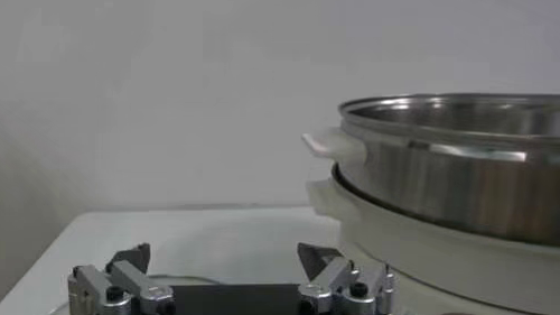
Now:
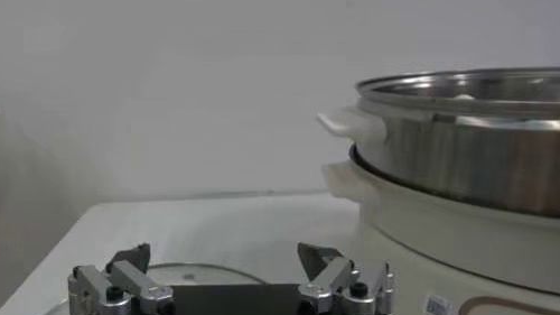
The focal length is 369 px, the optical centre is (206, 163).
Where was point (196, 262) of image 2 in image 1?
[182, 274]
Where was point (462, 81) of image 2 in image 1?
[437, 104]
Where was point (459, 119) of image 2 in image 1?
[433, 146]
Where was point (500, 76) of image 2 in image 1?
[472, 101]
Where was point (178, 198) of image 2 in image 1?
[165, 209]
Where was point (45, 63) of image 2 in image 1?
[34, 72]
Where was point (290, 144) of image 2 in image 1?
[276, 157]
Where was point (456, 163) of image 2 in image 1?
[430, 187]
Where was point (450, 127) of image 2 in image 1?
[425, 153]
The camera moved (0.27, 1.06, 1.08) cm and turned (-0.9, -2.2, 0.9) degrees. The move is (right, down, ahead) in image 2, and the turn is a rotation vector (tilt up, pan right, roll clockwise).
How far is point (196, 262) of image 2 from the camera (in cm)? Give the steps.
In image 1: (182, 274)
Lens distortion: small
Corrected for the turn = (182, 274) rotated by (0.9, 2.2, -0.9) degrees = (198, 268)
Parallax in y = 268 - 262 = 6 px, too small to triangulate
Estimated depth ≈ 48.4 cm
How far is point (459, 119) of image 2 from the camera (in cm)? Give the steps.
In image 1: (433, 146)
Lens distortion: small
Corrected for the turn = (433, 146) rotated by (0.9, 2.2, -0.9) degrees = (453, 136)
Parallax in y = 136 - 119 = 17 px
Pixels from centre = 136 - 163 = -27 px
Depth = (focal length × move down - pixels from centre × move ahead) / parallax = (369 × 1.06 - (-27) × 1.08) / 17 = (391.14 - (-29.16)) / 17 = 420.3 / 17 = 24.7 cm
